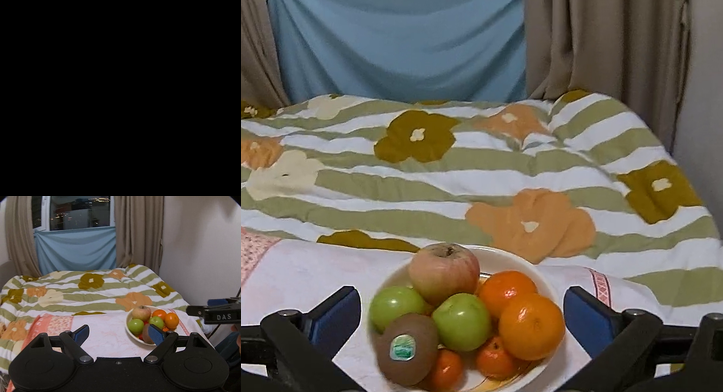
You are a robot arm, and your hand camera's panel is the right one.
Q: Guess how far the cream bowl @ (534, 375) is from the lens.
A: Looks like 29.3 cm.
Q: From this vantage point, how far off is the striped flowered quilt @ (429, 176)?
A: Estimated at 94.2 cm.
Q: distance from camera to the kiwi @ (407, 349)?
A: The camera is 27.7 cm from the kiwi @ (407, 349).
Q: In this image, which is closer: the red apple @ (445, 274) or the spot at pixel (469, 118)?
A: The red apple @ (445, 274).
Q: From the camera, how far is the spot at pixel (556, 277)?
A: Estimated at 43.5 cm.
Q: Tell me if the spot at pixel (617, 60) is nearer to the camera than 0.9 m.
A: No.
